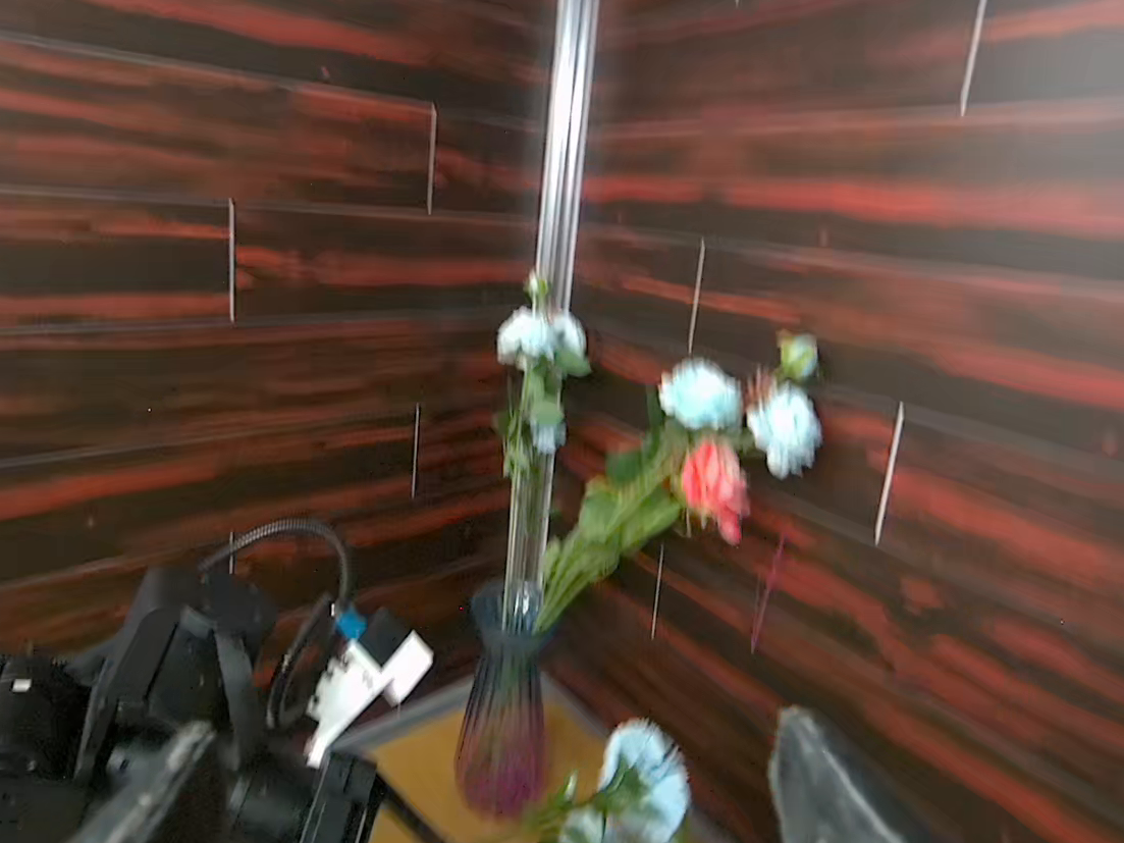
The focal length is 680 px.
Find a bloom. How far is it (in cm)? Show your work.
Pixel: (694, 391)
Edges: (659, 394), (740, 394)
Span in the image = 740 - 659 = 81 px
Actual span ≈ 7.1 cm
Distance from the camera = focal length * actual span / span in the image = 680 * 7.1 / 81 = 59.6 cm
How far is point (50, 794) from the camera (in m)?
0.324
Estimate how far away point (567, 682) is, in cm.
97.6
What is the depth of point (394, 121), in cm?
77.7
